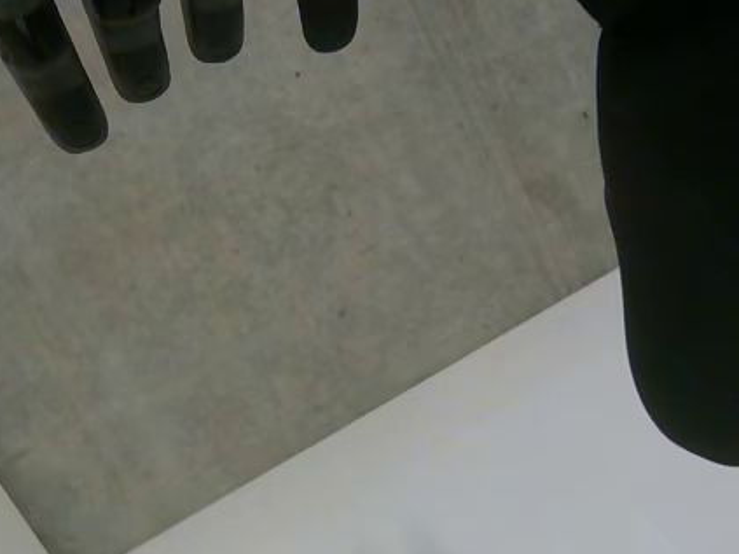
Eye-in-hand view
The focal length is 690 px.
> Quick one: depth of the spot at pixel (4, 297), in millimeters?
About 619 mm
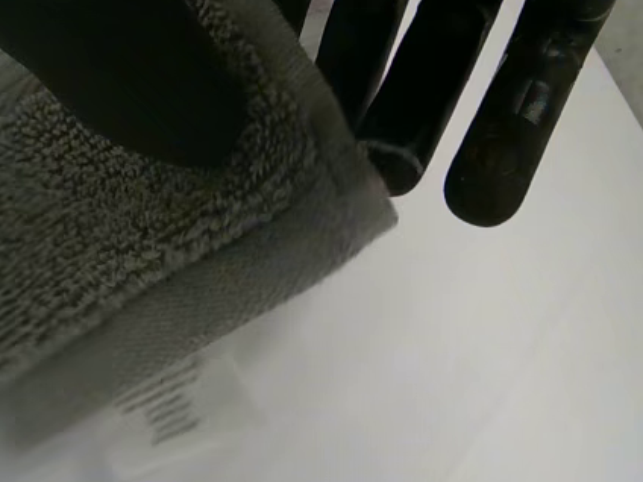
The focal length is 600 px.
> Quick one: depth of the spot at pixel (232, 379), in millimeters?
About 238 mm
